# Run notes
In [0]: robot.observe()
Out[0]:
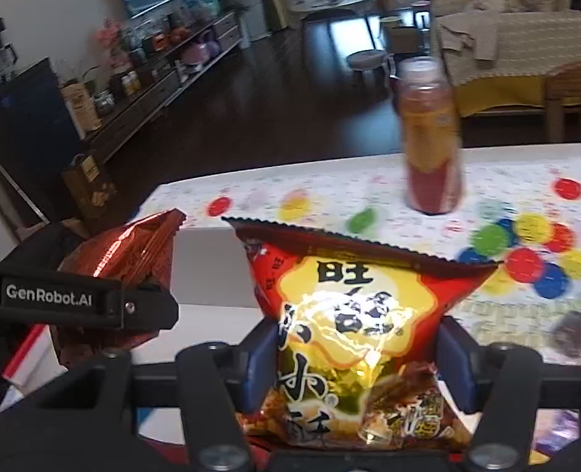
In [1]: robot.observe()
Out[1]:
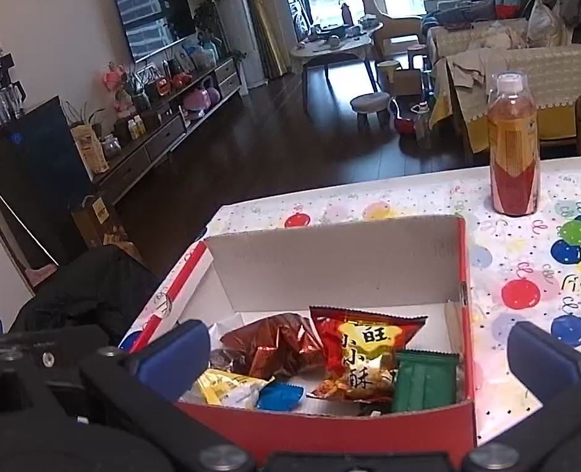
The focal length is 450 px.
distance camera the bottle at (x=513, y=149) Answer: 512 millimetres
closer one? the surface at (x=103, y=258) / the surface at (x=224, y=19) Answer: the surface at (x=103, y=258)
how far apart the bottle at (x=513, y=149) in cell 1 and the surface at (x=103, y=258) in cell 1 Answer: 669 millimetres
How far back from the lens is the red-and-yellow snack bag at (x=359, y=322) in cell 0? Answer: 135 millimetres
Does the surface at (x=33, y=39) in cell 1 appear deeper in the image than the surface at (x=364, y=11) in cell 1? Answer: no
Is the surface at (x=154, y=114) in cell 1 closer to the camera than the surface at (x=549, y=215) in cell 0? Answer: no
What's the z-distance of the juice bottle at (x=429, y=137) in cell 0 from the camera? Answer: 486 millimetres
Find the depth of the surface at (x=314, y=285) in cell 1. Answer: 505 millimetres
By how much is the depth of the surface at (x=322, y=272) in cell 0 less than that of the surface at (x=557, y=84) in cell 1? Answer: 1585 millimetres
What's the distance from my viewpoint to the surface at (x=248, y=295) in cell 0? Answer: 499 millimetres
